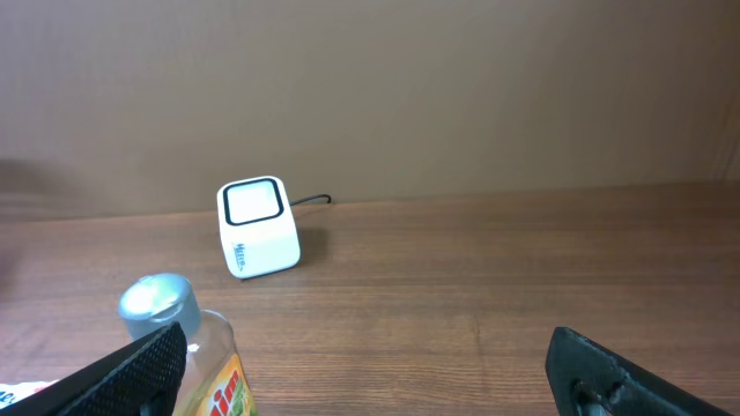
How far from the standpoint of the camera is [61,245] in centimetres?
59.5

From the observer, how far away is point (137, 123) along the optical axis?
60.4 cm

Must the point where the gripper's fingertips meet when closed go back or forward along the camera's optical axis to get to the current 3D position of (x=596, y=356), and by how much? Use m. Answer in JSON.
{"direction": "back", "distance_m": 0.019}

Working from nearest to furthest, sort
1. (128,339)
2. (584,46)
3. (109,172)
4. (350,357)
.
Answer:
(350,357) < (128,339) < (584,46) < (109,172)

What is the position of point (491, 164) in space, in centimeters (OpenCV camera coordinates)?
(19.7, -6.7, 58.8)

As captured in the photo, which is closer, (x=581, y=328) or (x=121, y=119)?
(x=581, y=328)

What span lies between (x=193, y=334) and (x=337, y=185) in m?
0.457

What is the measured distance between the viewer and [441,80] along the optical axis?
0.536m

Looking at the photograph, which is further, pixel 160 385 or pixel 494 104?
pixel 494 104

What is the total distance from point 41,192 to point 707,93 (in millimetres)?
1085

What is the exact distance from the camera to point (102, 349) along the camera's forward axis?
1.219 feet

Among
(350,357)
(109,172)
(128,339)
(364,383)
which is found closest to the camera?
(364,383)

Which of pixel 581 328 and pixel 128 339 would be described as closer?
pixel 581 328

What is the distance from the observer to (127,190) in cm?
66.2

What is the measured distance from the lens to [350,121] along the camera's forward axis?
0.575 meters

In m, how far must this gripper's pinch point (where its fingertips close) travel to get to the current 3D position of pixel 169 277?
0.126

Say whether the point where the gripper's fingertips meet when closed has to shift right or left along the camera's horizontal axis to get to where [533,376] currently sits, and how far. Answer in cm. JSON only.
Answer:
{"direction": "right", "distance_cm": 13.5}

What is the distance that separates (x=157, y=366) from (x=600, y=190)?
0.657 meters

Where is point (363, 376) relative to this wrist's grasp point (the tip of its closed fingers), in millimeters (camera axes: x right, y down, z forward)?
(-2, 108, 220)

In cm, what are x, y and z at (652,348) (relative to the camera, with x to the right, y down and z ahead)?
(24.1, 11.9, 31.2)

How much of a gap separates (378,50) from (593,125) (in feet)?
1.093

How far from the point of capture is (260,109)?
22.71 inches

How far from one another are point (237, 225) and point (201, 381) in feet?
0.945

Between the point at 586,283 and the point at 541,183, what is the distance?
238mm

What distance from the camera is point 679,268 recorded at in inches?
15.79

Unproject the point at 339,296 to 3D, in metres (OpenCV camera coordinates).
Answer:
(-0.030, 0.098, 0.414)

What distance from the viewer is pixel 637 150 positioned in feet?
1.833
